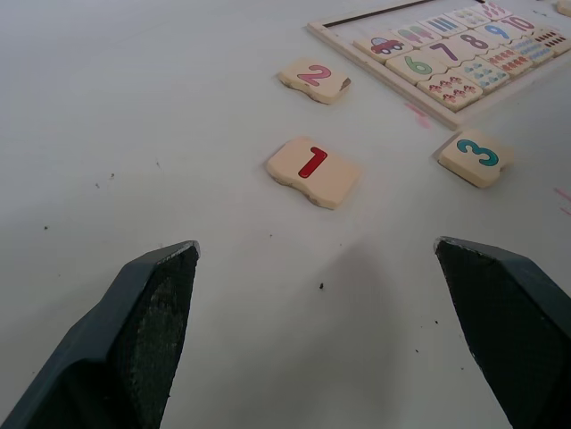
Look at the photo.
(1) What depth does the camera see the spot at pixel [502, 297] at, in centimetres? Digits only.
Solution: 7.2
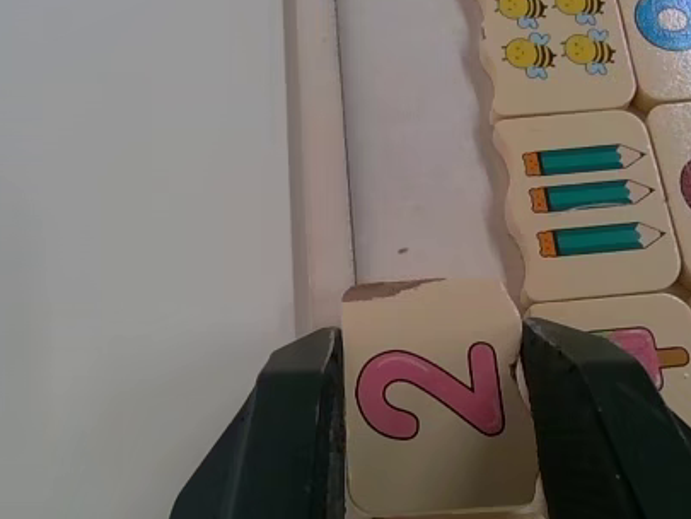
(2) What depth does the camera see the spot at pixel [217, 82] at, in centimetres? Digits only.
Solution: 13.3
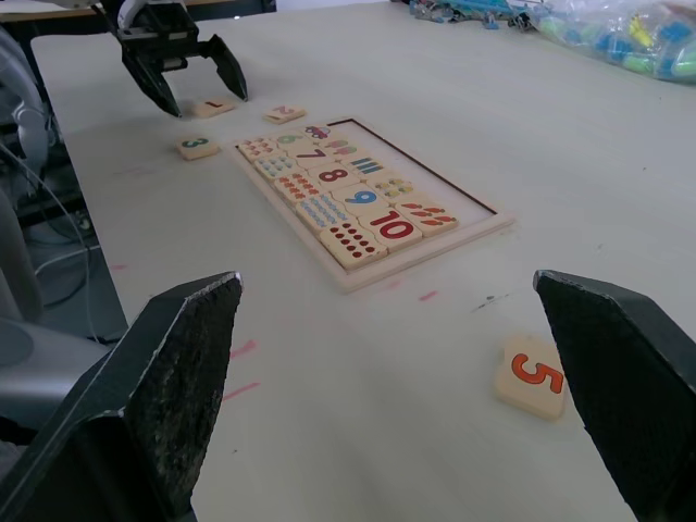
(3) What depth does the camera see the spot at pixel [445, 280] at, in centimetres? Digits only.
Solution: 23.4
